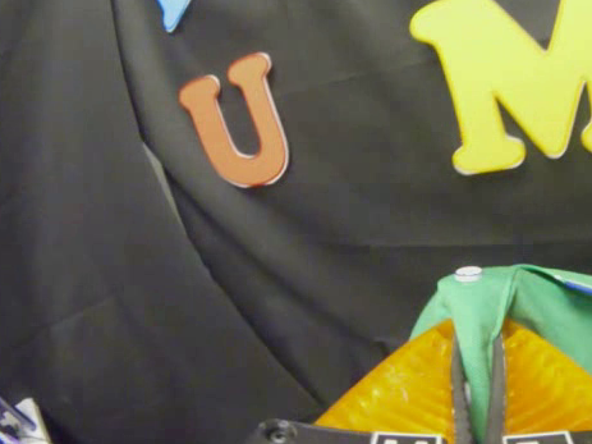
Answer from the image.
Camera-to-spot at pixel column 297, row 319 range? No need to be exact. Answer: 118 cm
Camera-to-spot at pixel column 485, row 50 range? No need to be exact. Answer: 50 cm
Camera-to-spot at pixel column 258, row 151 range? No need to be exact. Answer: 89 cm
Camera-to-spot at pixel column 218, row 385 range? No need to be exact. Answer: 113 cm
Camera-to-spot at pixel column 141, row 55 range? No need to be exact. Answer: 97 cm
Camera-to-spot at pixel column 362, row 262 range? No need to be exact. Answer: 91 cm
What's the depth to the spot at pixel column 183, row 273? No need to be exact. Answer: 108 cm
How far is the spot at pixel column 218, row 385 to the spot at pixel column 485, row 50? No need to be exact. Answer: 115 cm
